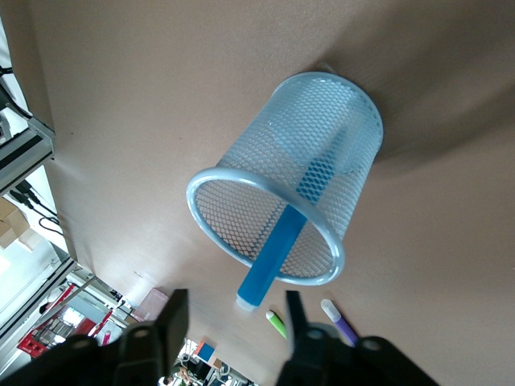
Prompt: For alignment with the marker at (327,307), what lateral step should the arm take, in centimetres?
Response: right 10

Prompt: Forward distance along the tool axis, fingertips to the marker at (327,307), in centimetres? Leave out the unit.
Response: 24

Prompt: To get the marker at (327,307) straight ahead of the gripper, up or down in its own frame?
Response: down

